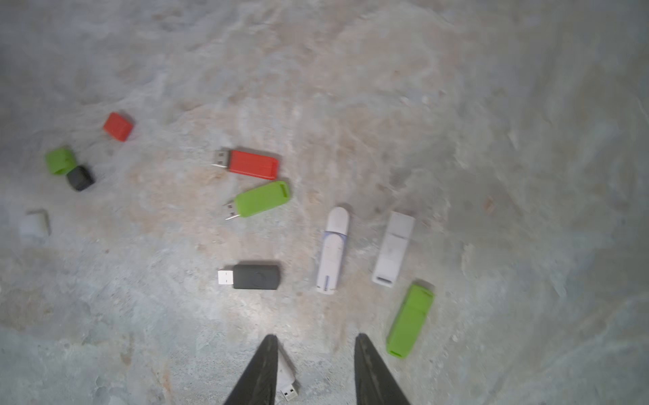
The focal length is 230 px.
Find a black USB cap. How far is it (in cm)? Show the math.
Pixel: (246, 276)
Edges: (218, 275), (279, 277)
Size in the image = √((279 − 218)² + (277 − 275)²) = 61 px
Physical size ≈ 5.4 cm
Depth = focal length × physical size ÷ size in the image = 230 × 5.4 ÷ 61 = 20.4 cm
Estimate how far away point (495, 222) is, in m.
0.190
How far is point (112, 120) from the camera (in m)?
0.195
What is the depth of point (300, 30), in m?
0.190
